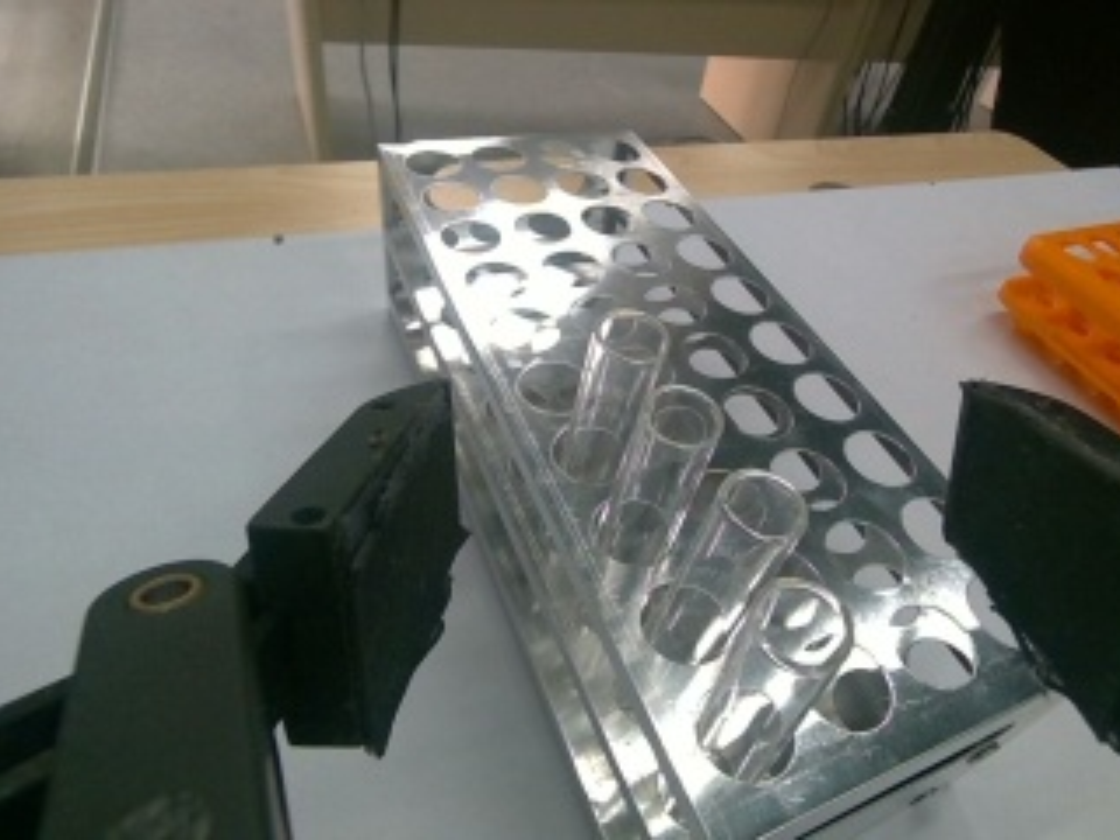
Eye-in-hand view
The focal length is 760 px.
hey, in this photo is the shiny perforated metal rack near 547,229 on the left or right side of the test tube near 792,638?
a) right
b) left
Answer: b)
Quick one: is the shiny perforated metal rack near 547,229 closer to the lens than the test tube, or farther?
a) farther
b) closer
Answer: a)
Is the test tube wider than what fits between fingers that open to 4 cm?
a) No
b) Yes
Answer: a)
